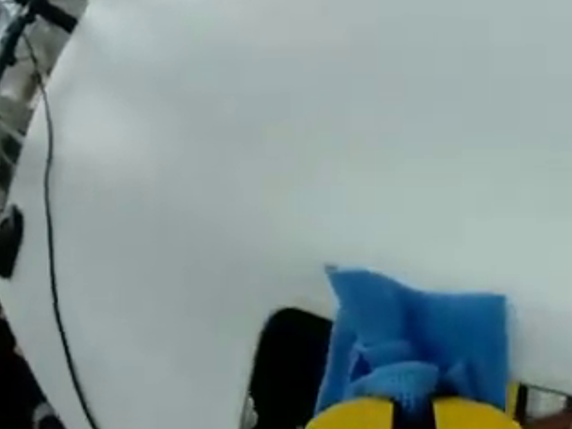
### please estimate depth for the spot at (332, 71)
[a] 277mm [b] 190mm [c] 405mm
b

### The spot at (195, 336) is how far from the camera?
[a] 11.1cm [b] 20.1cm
b

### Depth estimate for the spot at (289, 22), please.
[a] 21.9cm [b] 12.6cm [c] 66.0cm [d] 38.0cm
a

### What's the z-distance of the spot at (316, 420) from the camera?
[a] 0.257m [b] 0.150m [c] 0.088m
c

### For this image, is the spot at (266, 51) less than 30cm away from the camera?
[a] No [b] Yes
b

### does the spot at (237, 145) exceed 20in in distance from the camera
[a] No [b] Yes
a

